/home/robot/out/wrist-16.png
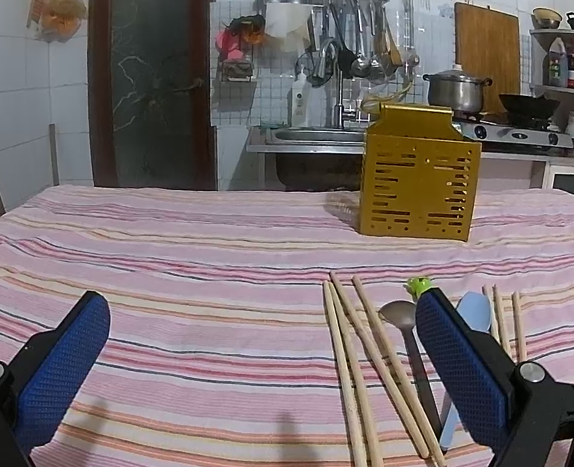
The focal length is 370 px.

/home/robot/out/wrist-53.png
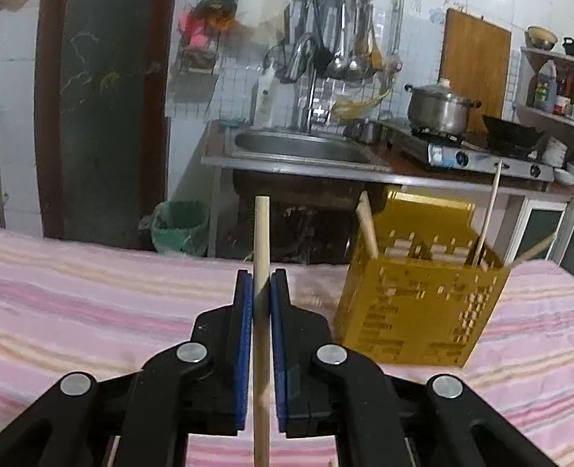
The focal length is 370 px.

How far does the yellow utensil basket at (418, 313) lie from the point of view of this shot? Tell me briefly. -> Approximately 0.34 m.
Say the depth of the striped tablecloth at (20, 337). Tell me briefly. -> Looks like 0.29 m.
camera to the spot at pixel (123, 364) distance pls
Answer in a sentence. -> That's 0.31 m.
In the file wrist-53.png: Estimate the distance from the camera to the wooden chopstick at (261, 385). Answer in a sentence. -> The camera is 0.11 m from the wooden chopstick at (261, 385).
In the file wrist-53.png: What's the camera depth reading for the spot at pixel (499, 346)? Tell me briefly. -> Roughly 0.40 m from the viewpoint.
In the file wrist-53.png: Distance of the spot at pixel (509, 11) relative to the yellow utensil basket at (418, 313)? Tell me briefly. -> approx 1.96 m
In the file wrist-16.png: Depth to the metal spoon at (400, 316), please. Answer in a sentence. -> I'd say 0.30 m.
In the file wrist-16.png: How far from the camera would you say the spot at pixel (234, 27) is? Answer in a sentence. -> The spot at pixel (234, 27) sits about 1.44 m away.
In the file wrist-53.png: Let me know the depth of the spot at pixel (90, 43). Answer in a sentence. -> It's about 1.27 m away.
